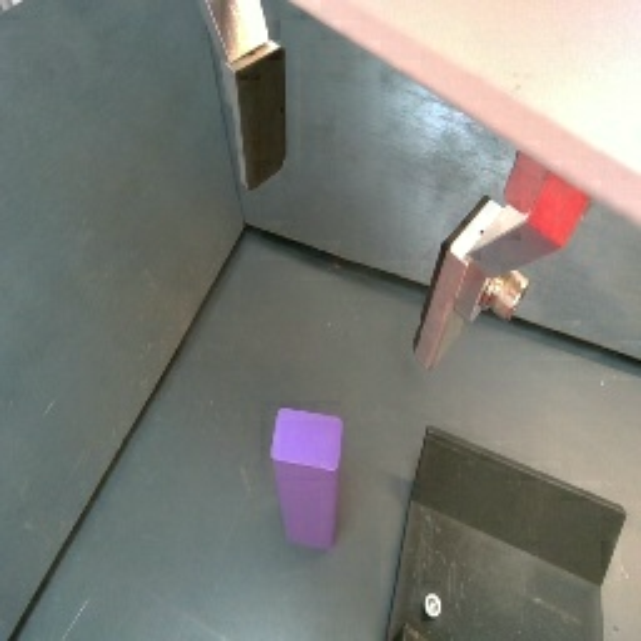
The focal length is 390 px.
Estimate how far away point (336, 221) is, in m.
0.38
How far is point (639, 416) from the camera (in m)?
0.30
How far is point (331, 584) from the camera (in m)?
0.25
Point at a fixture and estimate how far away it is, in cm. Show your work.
Position in the image: (514, 552)
Opposite edges: (406, 532), (607, 570)
Size in the image = √((607 − 406)² + (570 − 532)²) = 205 px
Actual size ≈ 12.2 cm
Depth = focal length × actual size / size in the image = 390 × 12.2 / 205 = 23.2 cm
